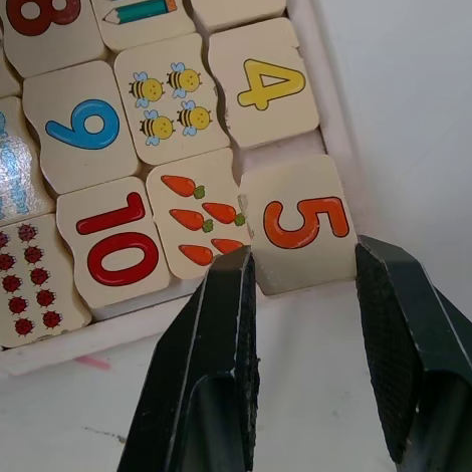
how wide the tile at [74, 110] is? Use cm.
2.5
